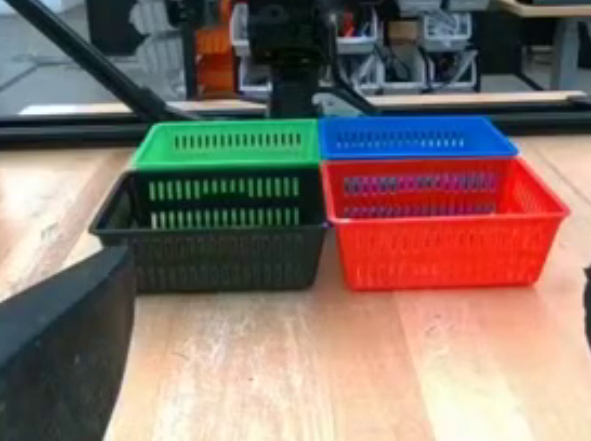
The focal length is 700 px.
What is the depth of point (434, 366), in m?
0.385
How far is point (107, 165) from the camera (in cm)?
70.3
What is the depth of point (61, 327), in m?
0.079
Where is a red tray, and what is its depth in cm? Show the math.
Location: (444, 223)
Endpoints: (333, 227), (563, 219)
Size in pixels = √((563 - 333)² + (227 - 219)²) = 230 px
Real size ≈ 14.1 cm
Distance = focal length × real size / size in pixels = 700 × 14.1 / 230 = 42.9 cm
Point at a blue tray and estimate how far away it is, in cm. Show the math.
Location: (373, 137)
Endpoints: (321, 138), (507, 138)
Size in pixels = 507 - 321 = 186 px
Real size ≈ 15.4 cm
Distance = focal length × real size / size in pixels = 700 × 15.4 / 186 = 58.0 cm
